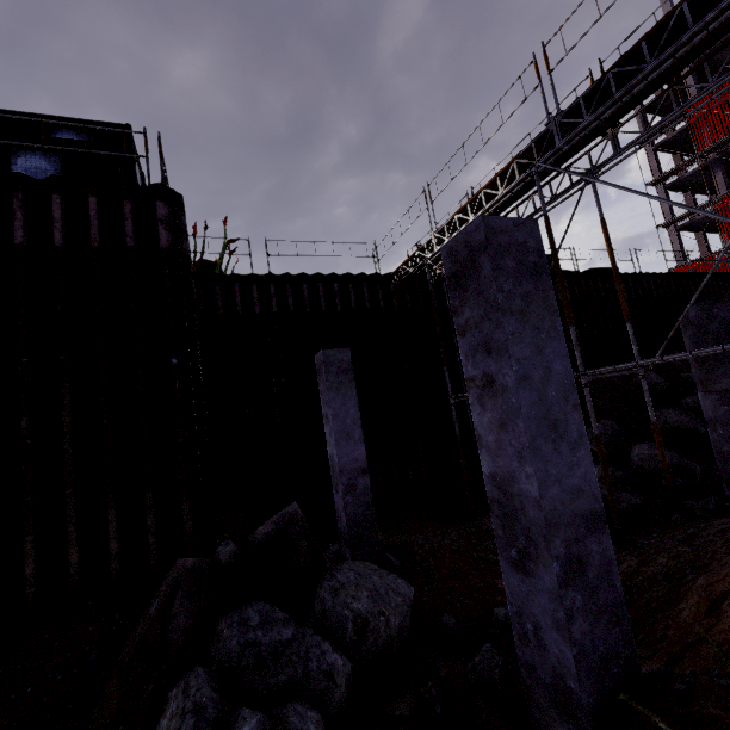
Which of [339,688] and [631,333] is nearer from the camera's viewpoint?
[339,688]

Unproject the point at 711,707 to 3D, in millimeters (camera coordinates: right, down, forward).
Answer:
(2250, 2226, 2502)

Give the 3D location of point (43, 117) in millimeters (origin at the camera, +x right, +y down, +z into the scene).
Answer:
(-9169, -7063, 10795)

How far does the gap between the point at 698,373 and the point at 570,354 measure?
822 cm

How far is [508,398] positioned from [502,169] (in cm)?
676

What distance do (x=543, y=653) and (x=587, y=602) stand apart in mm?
541

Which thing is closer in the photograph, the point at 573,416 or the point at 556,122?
the point at 573,416

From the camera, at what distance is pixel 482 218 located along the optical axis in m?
3.09

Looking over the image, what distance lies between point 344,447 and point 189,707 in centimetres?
474

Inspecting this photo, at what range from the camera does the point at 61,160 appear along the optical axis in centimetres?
853

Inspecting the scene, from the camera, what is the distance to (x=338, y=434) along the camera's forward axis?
7470 millimetres

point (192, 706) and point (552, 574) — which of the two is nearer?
point (552, 574)

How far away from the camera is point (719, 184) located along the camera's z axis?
31075 mm

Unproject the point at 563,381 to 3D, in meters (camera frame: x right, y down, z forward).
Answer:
(1.60, 0.13, 3.09)

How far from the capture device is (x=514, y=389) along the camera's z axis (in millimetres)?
2924

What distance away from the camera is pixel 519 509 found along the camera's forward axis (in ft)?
9.82

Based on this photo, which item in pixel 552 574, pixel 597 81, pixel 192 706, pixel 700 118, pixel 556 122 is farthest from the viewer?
pixel 700 118

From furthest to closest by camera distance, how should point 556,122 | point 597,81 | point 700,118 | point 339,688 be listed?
point 700,118
point 556,122
point 597,81
point 339,688

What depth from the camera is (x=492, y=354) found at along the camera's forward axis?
3118mm

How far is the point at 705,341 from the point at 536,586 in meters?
6.61

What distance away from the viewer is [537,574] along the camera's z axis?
288 centimetres

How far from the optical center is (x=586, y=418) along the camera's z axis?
12.5m

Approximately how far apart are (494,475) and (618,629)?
1340 millimetres
